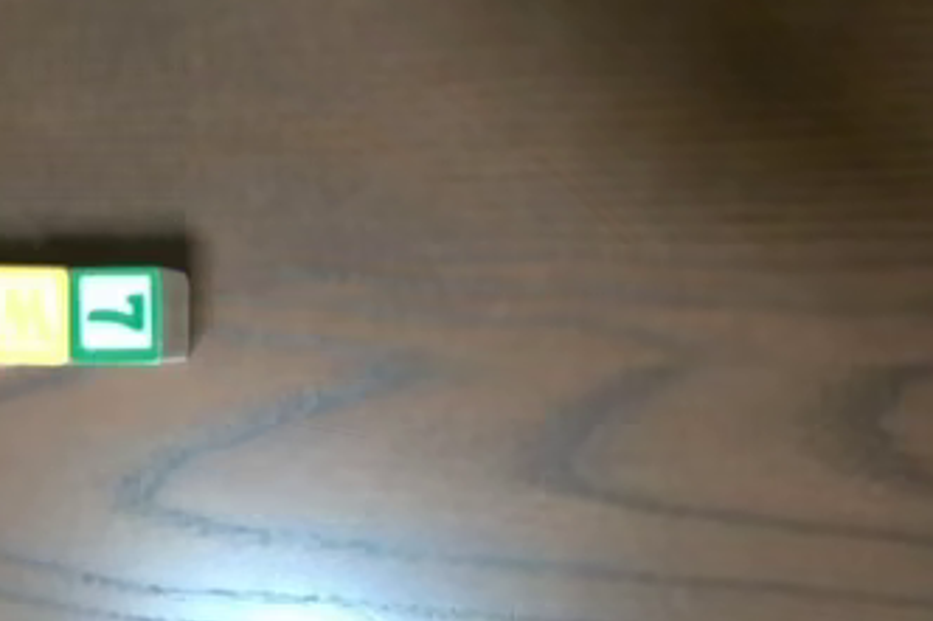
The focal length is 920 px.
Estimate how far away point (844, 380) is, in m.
0.29
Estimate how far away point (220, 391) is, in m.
0.31
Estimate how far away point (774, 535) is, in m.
0.29
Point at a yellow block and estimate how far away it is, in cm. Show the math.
Pixel: (23, 318)
Edge pixels: (23, 268), (23, 363)
Apparent size = 363 − 268 = 95 px
Physical size ≈ 3.0 cm
Depth = focal length × physical size / apparent size = 920 × 3.0 / 95 = 29.1 cm
